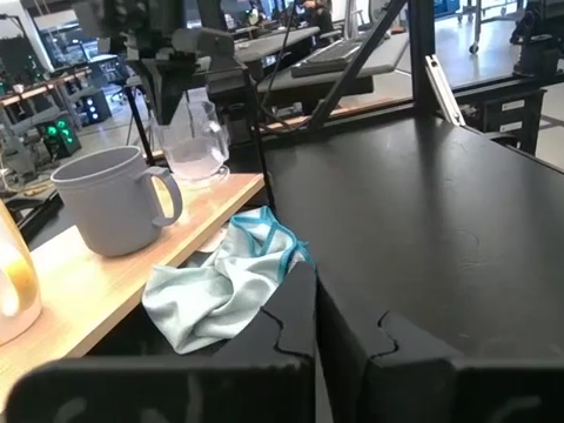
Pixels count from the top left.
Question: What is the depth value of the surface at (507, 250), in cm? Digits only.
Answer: 34.3

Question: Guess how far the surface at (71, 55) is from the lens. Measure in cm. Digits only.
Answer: 494.4

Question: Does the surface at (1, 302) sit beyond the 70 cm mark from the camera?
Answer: Nope.

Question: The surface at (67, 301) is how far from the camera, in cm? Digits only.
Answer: 33.1

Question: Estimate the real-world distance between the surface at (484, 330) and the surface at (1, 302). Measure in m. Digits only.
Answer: 0.354

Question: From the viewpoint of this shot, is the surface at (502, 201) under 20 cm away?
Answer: Nope.

